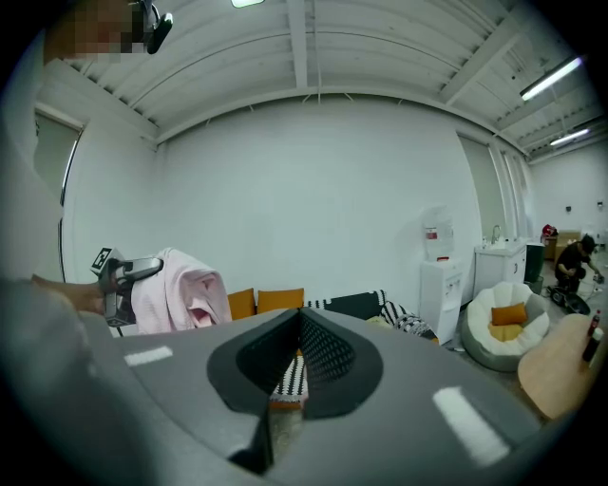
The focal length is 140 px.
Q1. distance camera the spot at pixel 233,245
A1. About 1.32 meters

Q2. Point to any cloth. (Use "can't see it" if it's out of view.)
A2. 180,289

